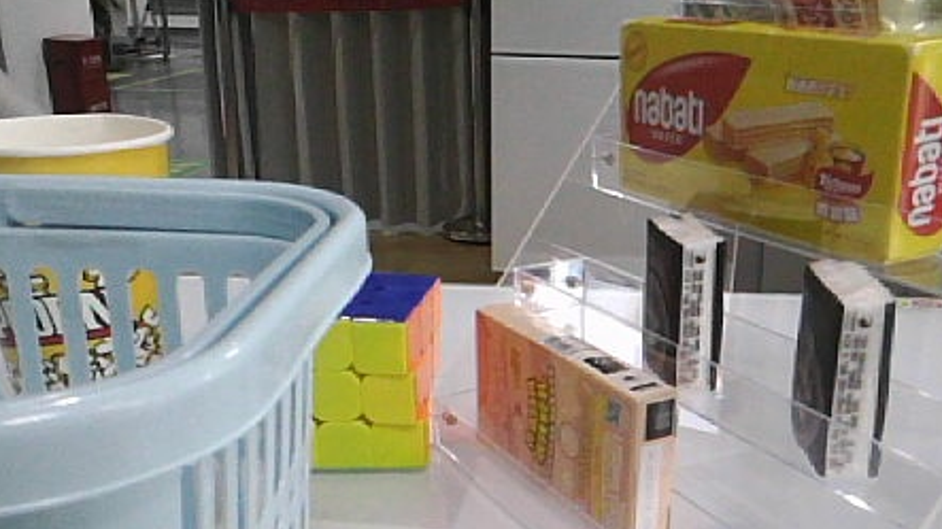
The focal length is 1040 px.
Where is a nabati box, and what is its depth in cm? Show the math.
Pixel: (792, 103)
Edges: (784, 237), (798, 33)
Apparent span = √((798 − 784)² + (237 − 33)²) = 204 px
Real span ≈ 8.9 cm
Depth = focal length × real span / apparent span = 1040 × 8.9 / 204 = 45.4 cm
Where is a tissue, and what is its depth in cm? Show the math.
Pixel: (840, 366)
Edges: (832, 477), (850, 263)
Apparent span = √((850 − 832)² + (477 − 263)²) = 215 px
Real span ≈ 8.5 cm
Depth = focal length × real span / apparent span = 1040 × 8.5 / 215 = 41.1 cm
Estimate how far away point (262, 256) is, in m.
0.392
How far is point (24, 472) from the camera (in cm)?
19.9
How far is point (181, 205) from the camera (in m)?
0.393
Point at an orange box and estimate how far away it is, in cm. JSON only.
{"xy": [570, 425], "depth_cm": 51.6}
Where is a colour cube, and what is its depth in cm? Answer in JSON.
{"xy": [375, 370], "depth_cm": 55.6}
